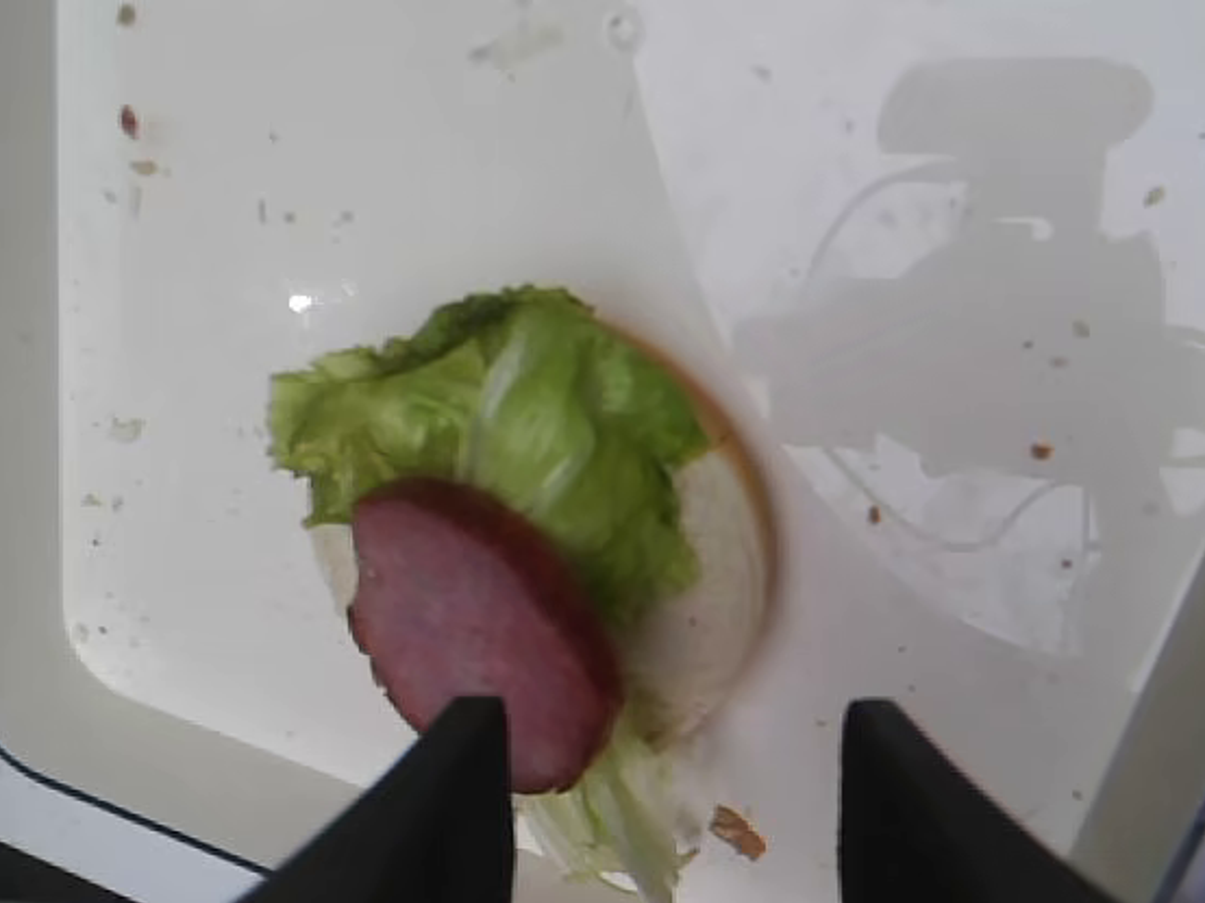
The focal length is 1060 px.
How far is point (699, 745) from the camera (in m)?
0.218
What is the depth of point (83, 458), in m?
0.240
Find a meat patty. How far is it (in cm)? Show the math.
Position in the image: (466, 608)
Edges: (387, 488), (573, 780)
Size in the image = sqrt((573 - 387)^2 + (780 - 488)^2) = 346 px
Physical size: about 5.8 cm
Distance = focal length * physical size / size in the image = 1060 * 5.8 / 346 = 17.8 cm
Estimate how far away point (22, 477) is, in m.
0.236
